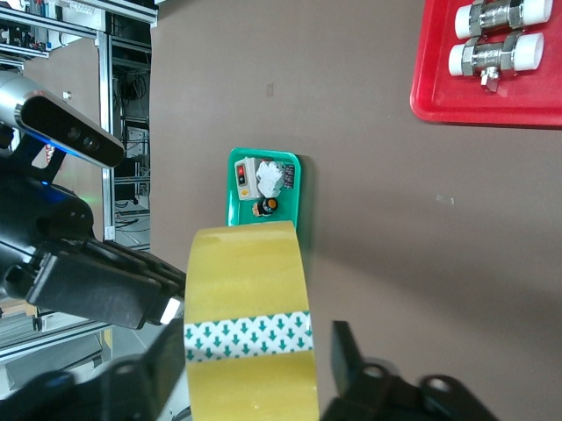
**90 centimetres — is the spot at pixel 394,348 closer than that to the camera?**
Yes

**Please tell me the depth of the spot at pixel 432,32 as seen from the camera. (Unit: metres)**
The estimated depth of the spot at pixel 432,32 from the camera is 0.506 metres.

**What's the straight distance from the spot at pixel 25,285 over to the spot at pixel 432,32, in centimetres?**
A string stretched from the spot at pixel 25,285 to the spot at pixel 432,32 would measure 57.9 centimetres.

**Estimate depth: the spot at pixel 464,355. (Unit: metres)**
The range from the camera to the spot at pixel 464,355 is 0.541 metres.

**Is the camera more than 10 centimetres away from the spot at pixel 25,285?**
Yes

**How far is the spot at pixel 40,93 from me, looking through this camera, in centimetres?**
The depth of the spot at pixel 40,93 is 19.7 centimetres.

